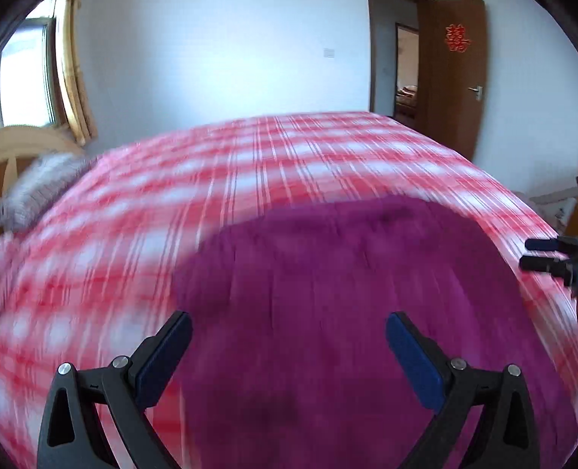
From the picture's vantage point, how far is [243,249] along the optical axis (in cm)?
30.6

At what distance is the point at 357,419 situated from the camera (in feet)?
0.462

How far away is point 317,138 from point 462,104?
2080mm

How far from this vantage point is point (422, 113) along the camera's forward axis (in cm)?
220.1

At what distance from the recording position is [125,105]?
145.4cm

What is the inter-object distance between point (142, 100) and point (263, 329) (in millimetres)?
2185

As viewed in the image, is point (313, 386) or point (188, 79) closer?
point (313, 386)

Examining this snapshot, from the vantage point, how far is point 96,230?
372mm

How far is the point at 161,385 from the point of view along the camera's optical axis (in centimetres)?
6.7

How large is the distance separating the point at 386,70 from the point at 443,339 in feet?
14.727

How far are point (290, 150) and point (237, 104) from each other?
5.008ft

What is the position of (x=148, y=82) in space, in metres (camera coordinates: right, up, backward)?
(-1.181, 1.313, -1.409)

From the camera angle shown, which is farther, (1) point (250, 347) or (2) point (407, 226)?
(2) point (407, 226)

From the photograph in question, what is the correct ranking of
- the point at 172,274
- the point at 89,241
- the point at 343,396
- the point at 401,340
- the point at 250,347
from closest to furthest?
the point at 401,340 → the point at 343,396 → the point at 250,347 → the point at 172,274 → the point at 89,241

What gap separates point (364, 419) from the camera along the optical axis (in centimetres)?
14.0

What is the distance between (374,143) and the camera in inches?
26.98

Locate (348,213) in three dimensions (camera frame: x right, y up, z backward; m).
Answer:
(0.093, 0.034, -0.361)

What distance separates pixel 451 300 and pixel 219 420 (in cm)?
27.7

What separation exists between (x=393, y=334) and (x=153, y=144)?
1.143 metres

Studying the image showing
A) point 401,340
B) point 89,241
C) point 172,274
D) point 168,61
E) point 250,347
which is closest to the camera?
point 401,340

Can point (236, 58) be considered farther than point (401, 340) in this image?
Yes

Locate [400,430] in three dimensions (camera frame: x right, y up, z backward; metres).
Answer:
(0.094, -0.161, -0.125)

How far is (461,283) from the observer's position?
23.8 centimetres
